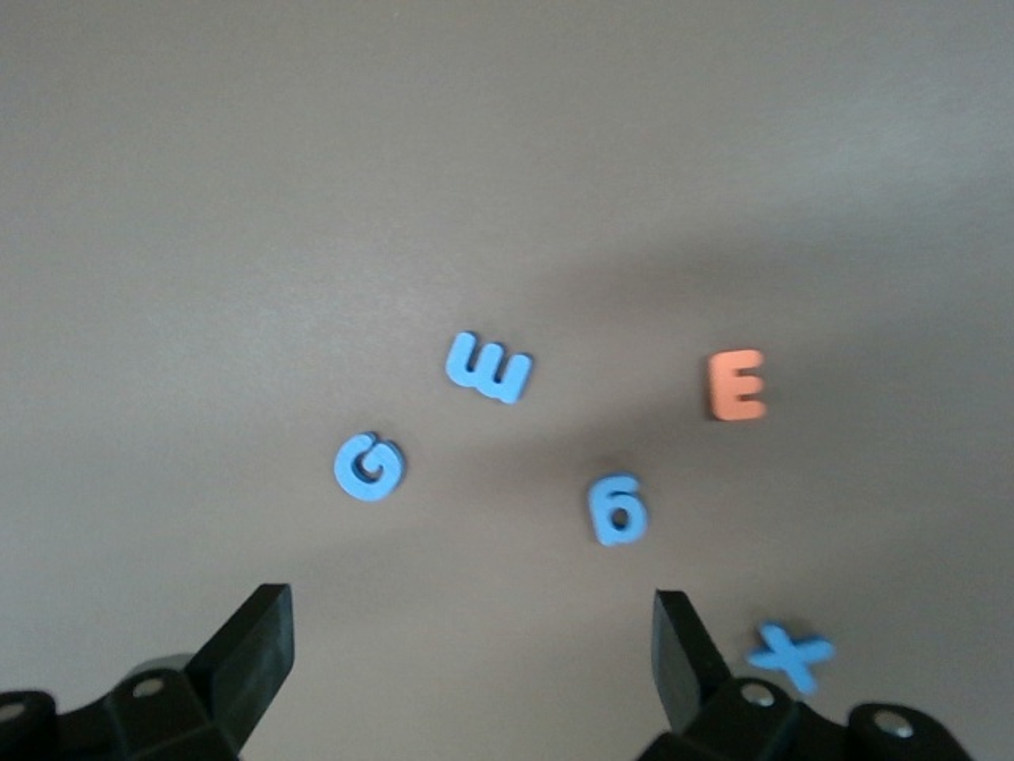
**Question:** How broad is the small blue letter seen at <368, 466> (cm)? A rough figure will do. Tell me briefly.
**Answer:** Just about 3 cm.

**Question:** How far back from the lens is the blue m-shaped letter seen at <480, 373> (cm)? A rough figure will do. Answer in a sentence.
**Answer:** I'd say 29 cm.

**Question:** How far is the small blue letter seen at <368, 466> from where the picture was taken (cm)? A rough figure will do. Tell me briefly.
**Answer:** About 30 cm.

